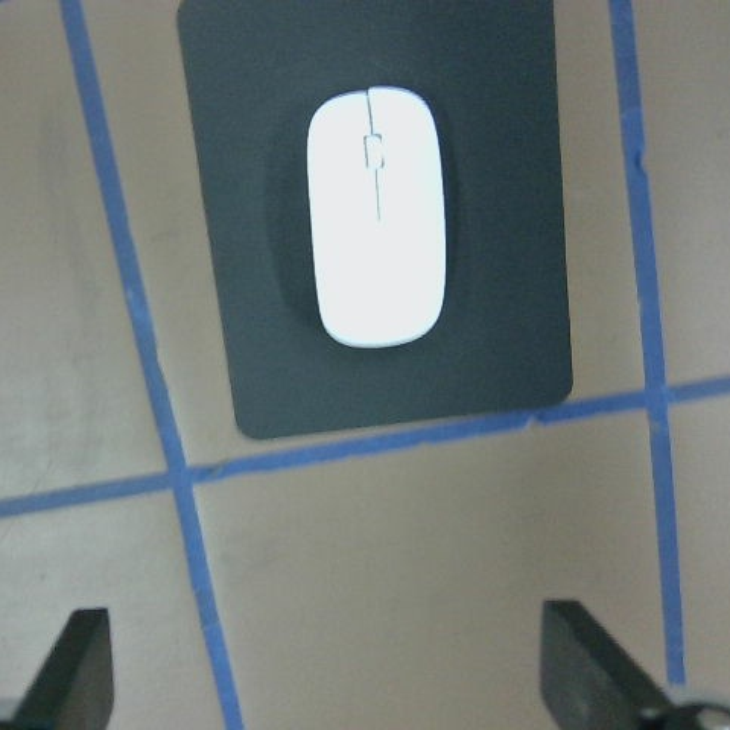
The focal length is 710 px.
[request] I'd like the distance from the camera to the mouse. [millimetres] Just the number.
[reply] 305
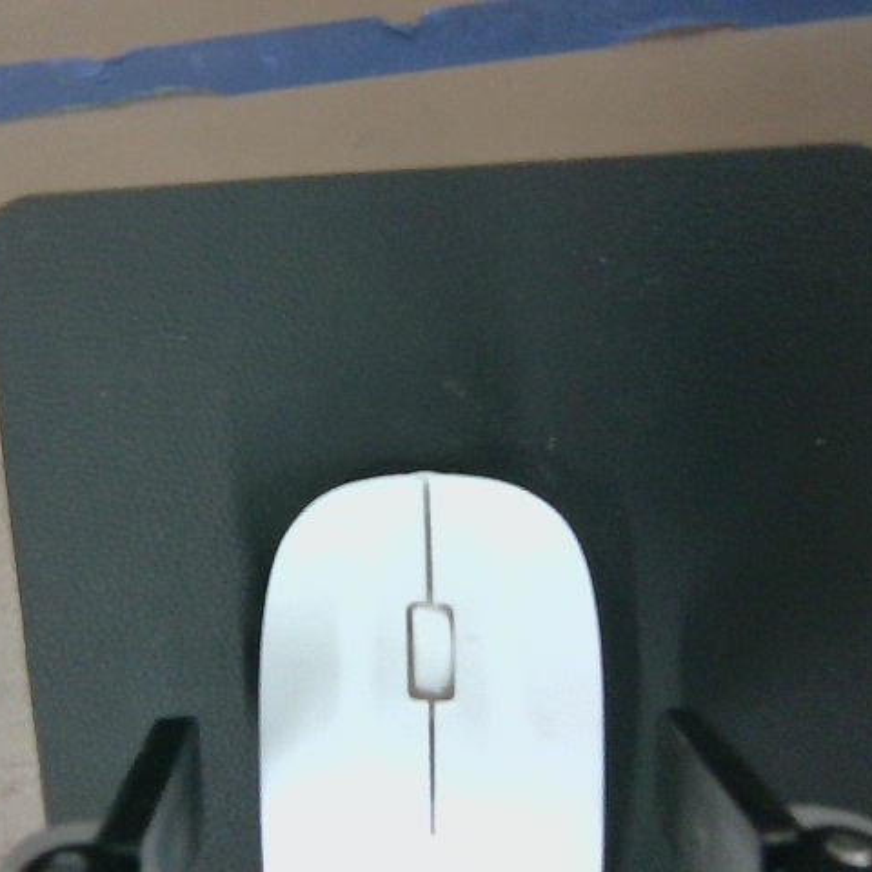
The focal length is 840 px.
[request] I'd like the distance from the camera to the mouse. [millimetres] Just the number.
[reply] 141
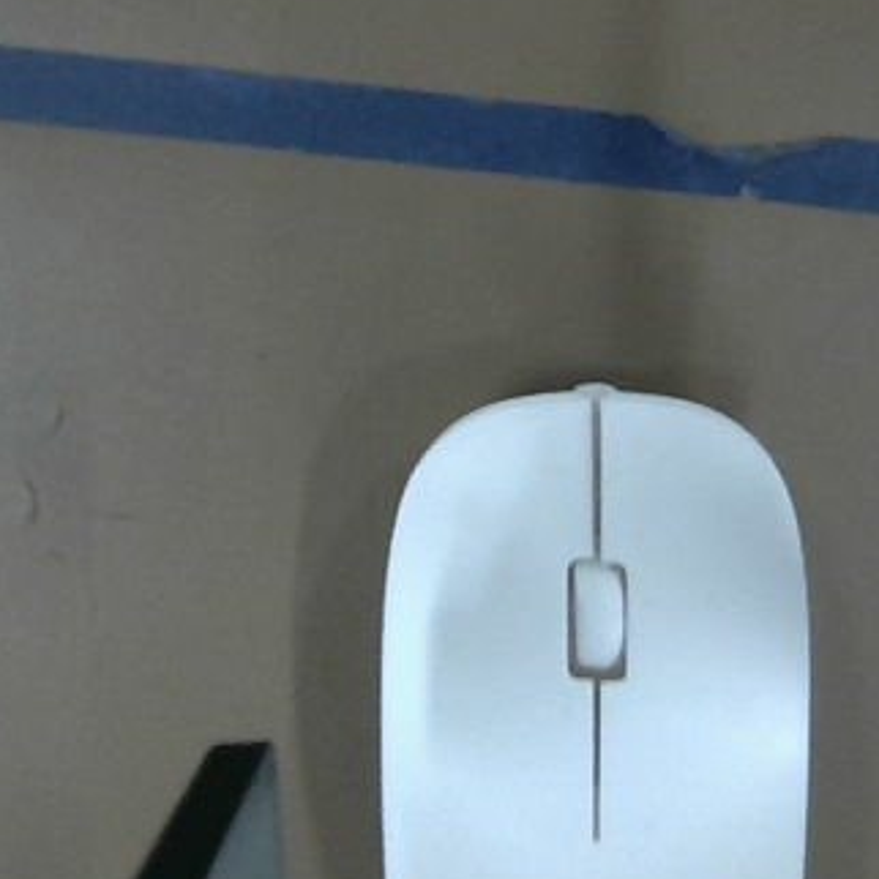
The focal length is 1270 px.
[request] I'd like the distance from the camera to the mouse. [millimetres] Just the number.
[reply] 166
